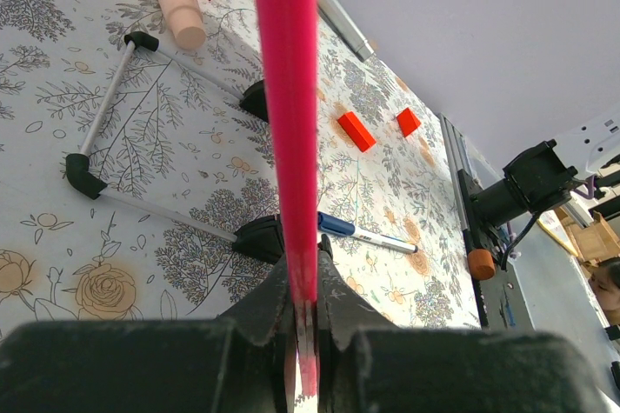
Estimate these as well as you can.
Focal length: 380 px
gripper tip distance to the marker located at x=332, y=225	164mm
